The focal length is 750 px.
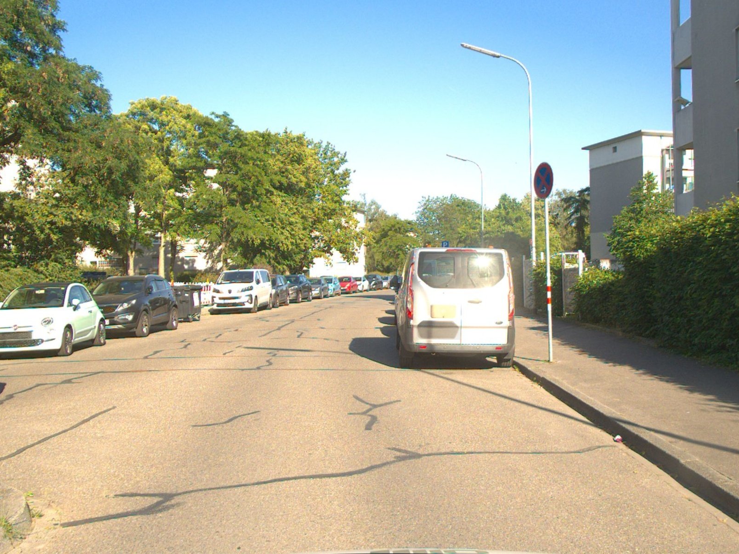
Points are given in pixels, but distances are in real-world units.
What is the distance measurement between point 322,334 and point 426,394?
9.95 m

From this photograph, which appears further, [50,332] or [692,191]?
[692,191]

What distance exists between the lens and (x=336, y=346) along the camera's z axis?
16.2 m

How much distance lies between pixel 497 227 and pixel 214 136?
69.4 ft

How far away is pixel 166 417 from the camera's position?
8.21 metres

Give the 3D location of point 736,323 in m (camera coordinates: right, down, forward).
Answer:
(5.40, 0.66, 10.83)

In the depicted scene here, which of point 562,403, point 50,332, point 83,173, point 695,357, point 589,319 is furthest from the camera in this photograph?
point 83,173

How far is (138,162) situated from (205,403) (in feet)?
64.4

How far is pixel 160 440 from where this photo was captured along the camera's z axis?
279 inches

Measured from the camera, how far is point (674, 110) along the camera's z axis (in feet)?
84.4

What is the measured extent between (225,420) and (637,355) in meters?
7.48

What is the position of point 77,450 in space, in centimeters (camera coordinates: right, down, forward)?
(-258, 147, 669)

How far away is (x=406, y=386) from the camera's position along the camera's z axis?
414 inches

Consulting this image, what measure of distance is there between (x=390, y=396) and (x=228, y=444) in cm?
310

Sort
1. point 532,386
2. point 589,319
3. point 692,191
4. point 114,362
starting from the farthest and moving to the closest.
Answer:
point 692,191, point 589,319, point 114,362, point 532,386

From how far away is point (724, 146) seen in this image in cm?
2175

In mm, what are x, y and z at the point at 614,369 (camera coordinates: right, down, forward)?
(3653, 1321, 11052)

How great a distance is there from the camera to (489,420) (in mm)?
7980

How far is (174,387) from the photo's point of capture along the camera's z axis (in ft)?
34.2

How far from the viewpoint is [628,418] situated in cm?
747

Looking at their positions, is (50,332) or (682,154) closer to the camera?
(50,332)

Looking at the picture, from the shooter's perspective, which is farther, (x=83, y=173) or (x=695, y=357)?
(x=83, y=173)

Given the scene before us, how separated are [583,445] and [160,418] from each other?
4.47m
